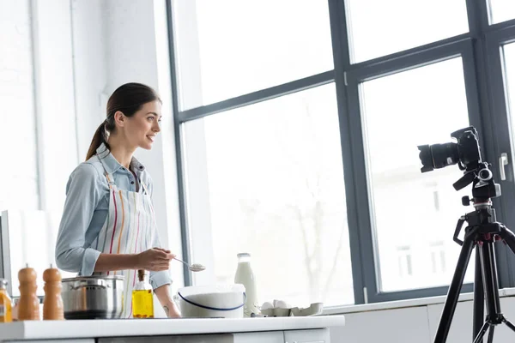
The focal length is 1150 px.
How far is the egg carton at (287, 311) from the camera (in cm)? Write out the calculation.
Opposite edges: (260, 309), (322, 309)
Physical size ~ 28.1 cm
Apparent size = 322 - 260 = 62 px
Distance = focal length * physical size / apparent size = 1150 * 28.1 / 62 = 521.2 cm
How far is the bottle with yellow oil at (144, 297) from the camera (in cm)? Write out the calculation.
Opposite edges: (142, 270), (142, 318)
Physical size ~ 18.9 cm
Apparent size = 318 - 270 = 48 px
Distance = focal length * physical size / apparent size = 1150 * 18.9 / 48 = 452.8 cm
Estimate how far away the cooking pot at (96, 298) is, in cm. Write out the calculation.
Opposite edges: (61, 296), (123, 296)
Physical size ~ 22.2 cm
Apparent size = 123 - 61 = 62 px
Distance = focal length * physical size / apparent size = 1150 * 22.2 / 62 = 411.8 cm
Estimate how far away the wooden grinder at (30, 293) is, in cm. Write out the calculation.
Opposite edges: (26, 265), (29, 320)
Physical size ~ 18.8 cm
Apparent size = sqrt((29 - 26)**2 + (320 - 265)**2) = 55 px
Distance = focal length * physical size / apparent size = 1150 * 18.8 / 55 = 393.1 cm
